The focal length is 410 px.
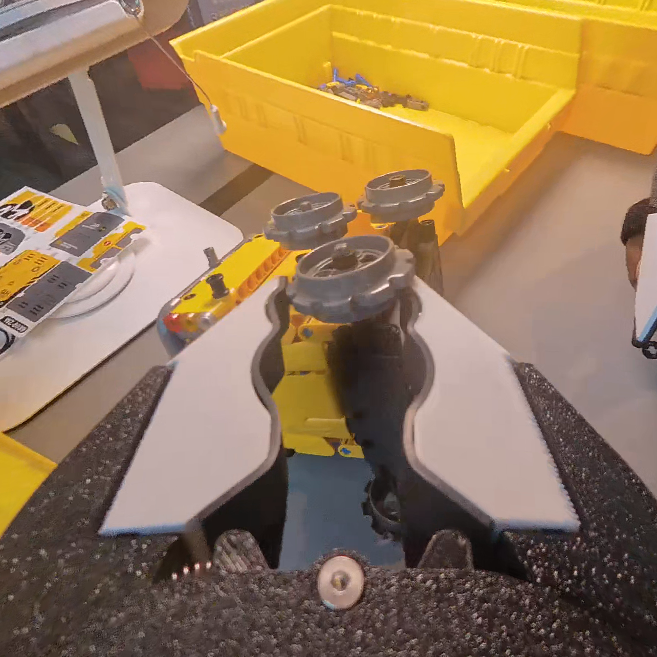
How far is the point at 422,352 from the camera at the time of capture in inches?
3.91

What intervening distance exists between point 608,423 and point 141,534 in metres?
0.253

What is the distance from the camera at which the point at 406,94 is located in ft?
1.504

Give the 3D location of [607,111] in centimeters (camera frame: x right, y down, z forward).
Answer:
(25.8, -20.1, 35.8)

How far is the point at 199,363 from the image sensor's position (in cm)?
9.7

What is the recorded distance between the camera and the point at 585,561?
5.7 centimetres

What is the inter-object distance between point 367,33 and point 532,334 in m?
0.386

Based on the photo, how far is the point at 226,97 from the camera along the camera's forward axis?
0.366 meters

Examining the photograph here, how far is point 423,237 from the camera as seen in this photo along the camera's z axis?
0.190 m

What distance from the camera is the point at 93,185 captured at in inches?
16.86

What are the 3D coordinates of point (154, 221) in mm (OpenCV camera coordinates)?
(-152, -97, 376)

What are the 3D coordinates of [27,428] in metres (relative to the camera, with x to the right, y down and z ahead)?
(-0.185, 0.061, 0.270)

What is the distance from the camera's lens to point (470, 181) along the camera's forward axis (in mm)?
291

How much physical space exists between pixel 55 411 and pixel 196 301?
173mm

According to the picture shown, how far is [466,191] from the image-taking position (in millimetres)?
285
